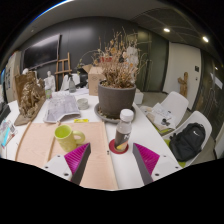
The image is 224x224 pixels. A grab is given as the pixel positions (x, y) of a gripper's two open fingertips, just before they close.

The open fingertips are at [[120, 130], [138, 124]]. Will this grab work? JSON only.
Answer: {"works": false, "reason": "slips"}

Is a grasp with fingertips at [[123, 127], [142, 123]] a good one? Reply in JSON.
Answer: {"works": false, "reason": "slips"}

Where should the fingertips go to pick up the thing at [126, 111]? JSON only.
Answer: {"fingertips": [[116, 119], [135, 123]]}

